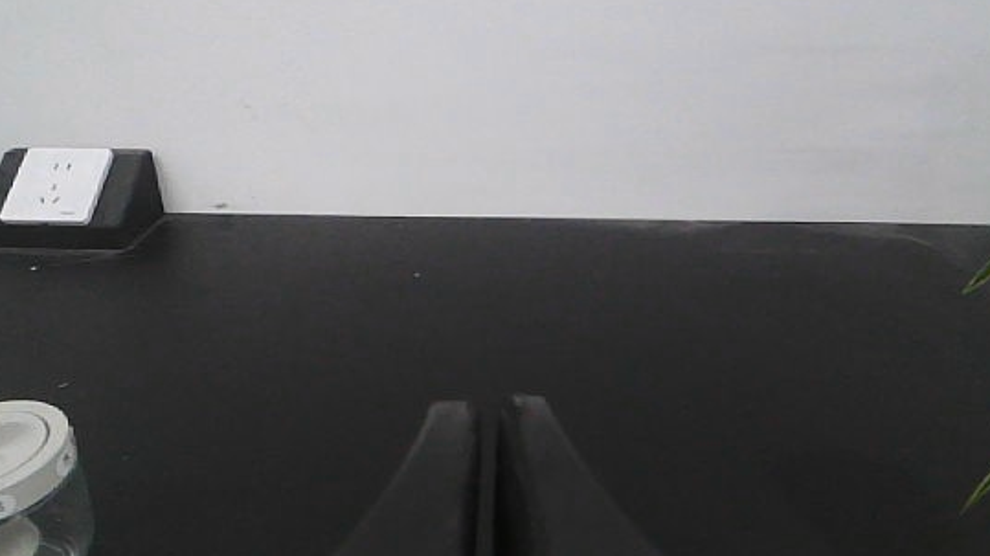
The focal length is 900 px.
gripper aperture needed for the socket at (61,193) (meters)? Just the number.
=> 0.088
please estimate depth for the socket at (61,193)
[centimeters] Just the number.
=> 86.3
